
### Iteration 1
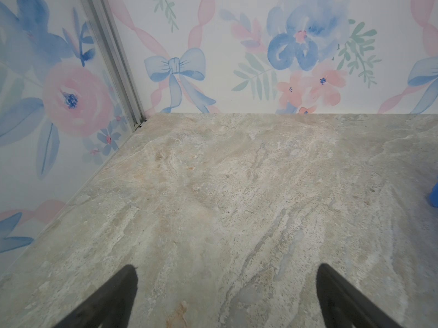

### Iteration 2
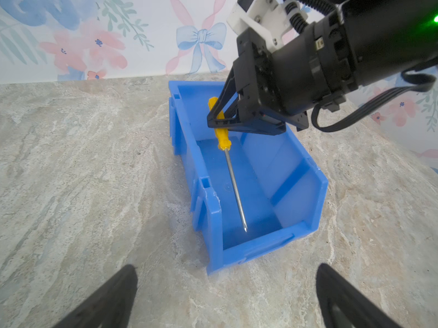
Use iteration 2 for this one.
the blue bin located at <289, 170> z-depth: 262 mm.
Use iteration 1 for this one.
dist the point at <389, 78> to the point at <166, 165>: 477 mm.
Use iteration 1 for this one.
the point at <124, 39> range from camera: 411 mm.
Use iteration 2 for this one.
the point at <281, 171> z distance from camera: 278 mm.
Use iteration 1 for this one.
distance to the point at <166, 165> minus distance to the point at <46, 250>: 94 mm.
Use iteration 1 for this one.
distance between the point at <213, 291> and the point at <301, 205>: 139 mm.
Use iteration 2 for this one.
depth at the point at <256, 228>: 282 mm.
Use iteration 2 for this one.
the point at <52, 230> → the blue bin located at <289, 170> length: 314 mm.
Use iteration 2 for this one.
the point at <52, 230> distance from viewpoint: 234 mm.
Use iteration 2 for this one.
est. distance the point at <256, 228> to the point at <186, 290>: 123 mm.
